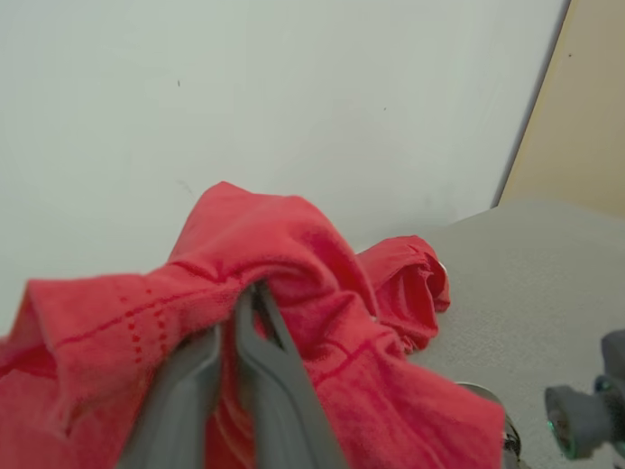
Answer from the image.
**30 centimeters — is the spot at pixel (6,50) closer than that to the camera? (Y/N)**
N

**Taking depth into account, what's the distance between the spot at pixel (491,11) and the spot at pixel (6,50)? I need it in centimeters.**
About 119.6 centimeters

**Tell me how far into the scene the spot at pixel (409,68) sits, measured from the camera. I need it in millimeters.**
About 1083 millimeters

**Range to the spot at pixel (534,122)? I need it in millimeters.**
About 1637 millimeters

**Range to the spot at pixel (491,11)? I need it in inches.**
About 49.6 inches

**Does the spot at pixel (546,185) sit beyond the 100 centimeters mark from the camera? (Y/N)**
Y

